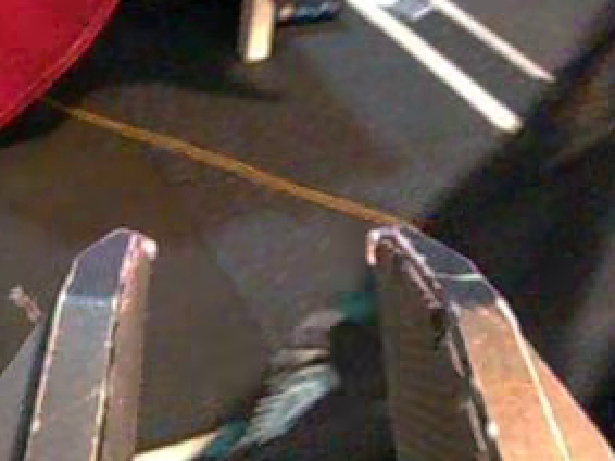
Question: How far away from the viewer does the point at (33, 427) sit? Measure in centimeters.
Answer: About 7.4 cm

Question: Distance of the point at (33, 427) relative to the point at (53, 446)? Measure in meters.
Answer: About 0.003 m

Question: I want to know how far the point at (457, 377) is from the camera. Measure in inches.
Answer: About 3.3 in

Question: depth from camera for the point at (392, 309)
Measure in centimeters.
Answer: About 10.5 cm

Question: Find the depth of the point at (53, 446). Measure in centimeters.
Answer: About 7.2 cm

